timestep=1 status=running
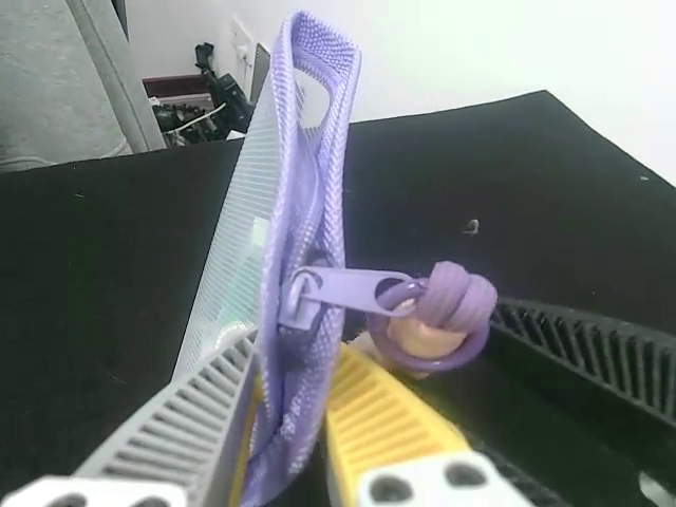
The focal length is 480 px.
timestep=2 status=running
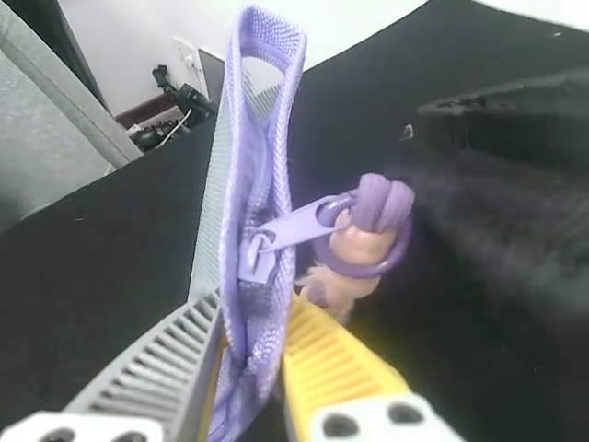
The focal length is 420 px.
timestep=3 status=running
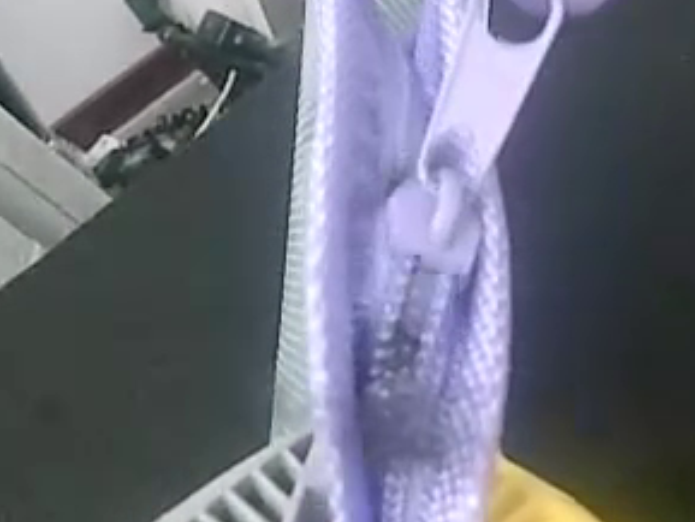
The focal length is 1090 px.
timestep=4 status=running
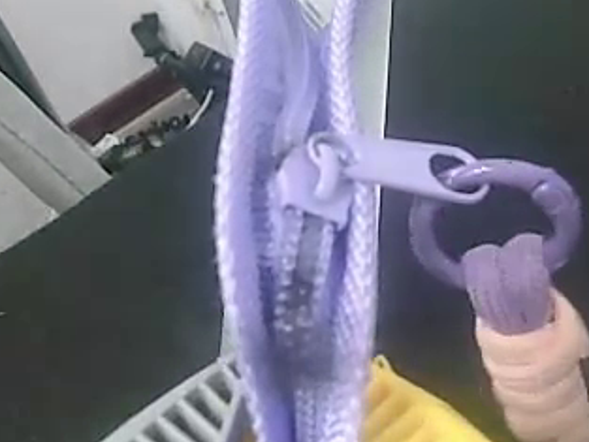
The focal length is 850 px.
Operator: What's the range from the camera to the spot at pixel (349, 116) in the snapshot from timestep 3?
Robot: ~12.6 cm.
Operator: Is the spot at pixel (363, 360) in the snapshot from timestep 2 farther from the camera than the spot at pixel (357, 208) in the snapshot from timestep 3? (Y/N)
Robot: N.
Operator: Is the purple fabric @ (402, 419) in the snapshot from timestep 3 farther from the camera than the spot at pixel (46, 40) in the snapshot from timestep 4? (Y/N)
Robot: N.
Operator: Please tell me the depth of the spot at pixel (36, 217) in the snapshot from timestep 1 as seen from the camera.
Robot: ~34.4 cm.
